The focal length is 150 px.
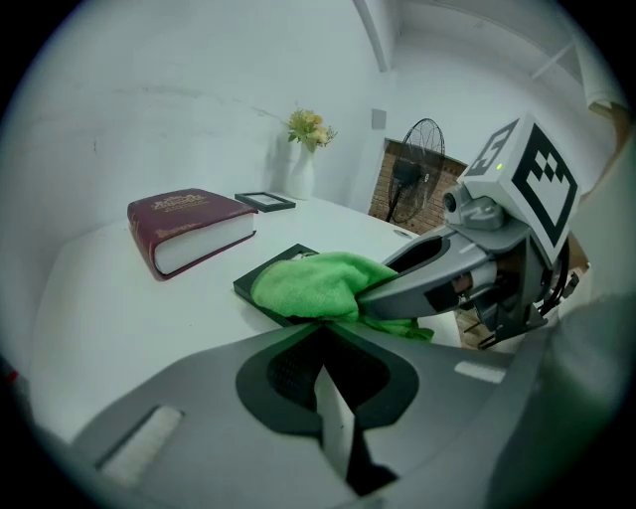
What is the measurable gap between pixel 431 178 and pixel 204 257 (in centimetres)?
197.1

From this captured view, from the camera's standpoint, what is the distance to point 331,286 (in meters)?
0.106

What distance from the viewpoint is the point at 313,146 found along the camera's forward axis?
41.5cm

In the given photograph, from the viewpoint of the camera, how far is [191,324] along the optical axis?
0.095 meters

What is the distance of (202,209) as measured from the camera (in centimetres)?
18.3

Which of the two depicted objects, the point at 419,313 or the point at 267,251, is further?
the point at 267,251

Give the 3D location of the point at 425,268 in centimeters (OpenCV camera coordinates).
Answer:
(7.4, 1.1, 9.1)

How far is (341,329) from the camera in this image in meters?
0.101

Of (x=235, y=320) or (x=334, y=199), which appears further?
(x=334, y=199)

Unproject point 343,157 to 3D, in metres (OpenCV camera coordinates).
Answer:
(0.180, -0.730, 1.029)

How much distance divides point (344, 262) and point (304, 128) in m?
0.481

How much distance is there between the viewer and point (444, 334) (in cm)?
13.2

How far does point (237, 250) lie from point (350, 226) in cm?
28.3

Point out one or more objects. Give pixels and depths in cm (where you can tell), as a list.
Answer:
- green cloth (313, 283): 10.5 cm
- maroon book (190, 228): 13.4 cm
- fan (417, 160)

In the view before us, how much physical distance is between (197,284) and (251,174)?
17.94 inches

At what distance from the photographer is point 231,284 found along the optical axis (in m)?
0.143

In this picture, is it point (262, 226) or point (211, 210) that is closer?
point (211, 210)

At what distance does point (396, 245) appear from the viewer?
1.132 ft
